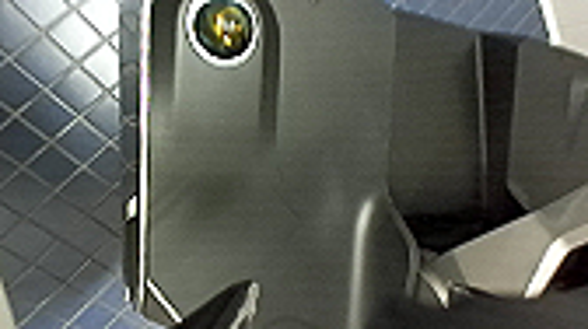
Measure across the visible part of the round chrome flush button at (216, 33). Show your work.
True size ≈ 4.8 cm
Edges: (190, 33), (257, 33)
Size in pixels = 257 - 190 = 67 px
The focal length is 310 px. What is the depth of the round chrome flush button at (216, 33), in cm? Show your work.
Distance from the camera = focal length · true size / size in pixels = 310 · 4.8 / 67 = 22.2 cm
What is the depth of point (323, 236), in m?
0.289
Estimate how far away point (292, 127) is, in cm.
27.0
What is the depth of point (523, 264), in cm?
23.2
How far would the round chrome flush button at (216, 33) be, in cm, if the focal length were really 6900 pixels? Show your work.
Distance from the camera = focal length · true size / size in pixels = 6900 · 4.8 / 67 = 494.3 cm
